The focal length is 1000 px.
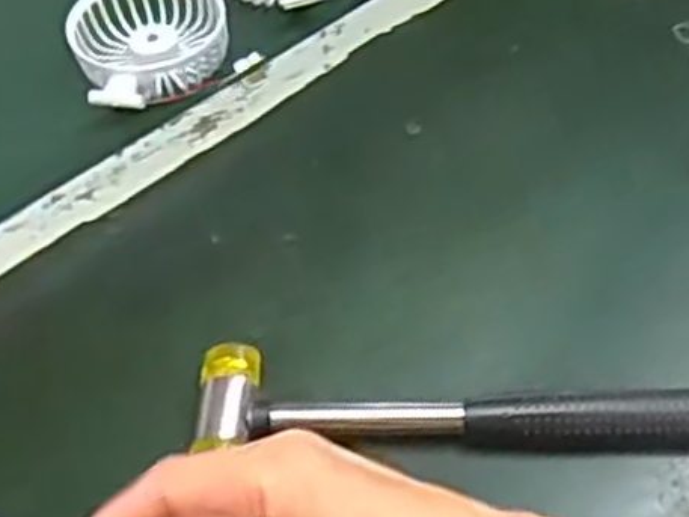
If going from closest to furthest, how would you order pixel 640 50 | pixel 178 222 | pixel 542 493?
pixel 542 493 < pixel 178 222 < pixel 640 50

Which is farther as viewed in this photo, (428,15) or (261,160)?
(428,15)

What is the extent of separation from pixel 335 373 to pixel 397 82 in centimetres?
18.0

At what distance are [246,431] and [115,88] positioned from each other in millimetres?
244

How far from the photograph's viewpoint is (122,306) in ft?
1.60

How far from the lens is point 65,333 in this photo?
1.579ft

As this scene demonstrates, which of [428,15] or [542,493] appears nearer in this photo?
[542,493]

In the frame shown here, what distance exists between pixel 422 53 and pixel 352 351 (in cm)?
19.3

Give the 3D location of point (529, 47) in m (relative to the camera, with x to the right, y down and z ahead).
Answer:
(0.109, -0.124, 0.573)

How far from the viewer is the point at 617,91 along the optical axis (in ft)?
1.82

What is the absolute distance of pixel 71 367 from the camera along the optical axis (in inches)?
18.71

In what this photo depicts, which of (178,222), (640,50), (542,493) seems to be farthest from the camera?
(640,50)

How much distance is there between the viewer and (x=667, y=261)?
0.47 m

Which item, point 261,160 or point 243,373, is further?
point 261,160

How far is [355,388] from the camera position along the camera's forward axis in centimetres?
45.3

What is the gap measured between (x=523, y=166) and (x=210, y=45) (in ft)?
0.68

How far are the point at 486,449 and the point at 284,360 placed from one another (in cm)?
9.9

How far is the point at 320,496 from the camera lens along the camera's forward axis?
32.4cm

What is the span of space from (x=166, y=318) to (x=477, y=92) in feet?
0.68

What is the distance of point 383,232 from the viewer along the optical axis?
50.4cm

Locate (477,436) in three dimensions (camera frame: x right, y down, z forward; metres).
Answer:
(0.058, 0.075, 0.429)

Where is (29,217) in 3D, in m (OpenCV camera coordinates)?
(-0.157, -0.022, 0.543)

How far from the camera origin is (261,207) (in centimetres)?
51.8
